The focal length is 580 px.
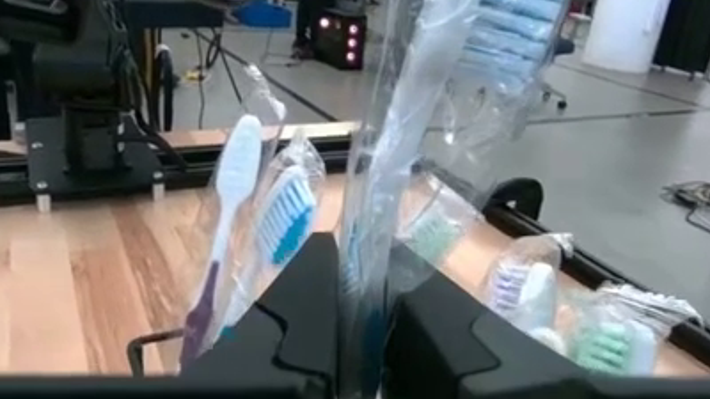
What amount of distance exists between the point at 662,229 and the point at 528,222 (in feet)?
8.659

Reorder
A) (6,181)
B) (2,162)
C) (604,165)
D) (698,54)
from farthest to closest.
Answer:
1. (698,54)
2. (604,165)
3. (2,162)
4. (6,181)

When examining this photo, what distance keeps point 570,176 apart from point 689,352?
3104 mm

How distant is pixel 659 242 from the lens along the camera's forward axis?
2.771m

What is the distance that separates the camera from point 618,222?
2894 millimetres

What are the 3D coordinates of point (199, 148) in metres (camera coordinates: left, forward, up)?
(0.181, 0.653, 0.060)

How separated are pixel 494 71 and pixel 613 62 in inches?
260.75

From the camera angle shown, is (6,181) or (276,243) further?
(6,181)

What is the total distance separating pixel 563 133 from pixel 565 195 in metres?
1.192

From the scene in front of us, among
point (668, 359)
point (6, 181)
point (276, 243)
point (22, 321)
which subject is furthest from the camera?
point (6, 181)

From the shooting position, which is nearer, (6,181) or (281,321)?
(281,321)

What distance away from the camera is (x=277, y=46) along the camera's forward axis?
537.1cm

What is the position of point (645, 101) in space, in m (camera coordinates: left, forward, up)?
(-2.536, 5.272, 0.869)

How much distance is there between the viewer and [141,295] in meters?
0.419

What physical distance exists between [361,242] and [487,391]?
2.8 cm

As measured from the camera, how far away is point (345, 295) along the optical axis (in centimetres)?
8.2

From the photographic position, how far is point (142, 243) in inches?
18.97

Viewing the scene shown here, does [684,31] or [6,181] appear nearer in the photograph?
[6,181]

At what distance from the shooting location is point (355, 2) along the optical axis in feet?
17.200

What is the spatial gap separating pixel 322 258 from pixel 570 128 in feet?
14.701

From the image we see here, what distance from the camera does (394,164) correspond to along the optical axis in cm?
7.8

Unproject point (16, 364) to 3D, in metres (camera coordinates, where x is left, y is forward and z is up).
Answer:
(0.206, 0.337, -0.101)

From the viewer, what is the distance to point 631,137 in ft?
13.957
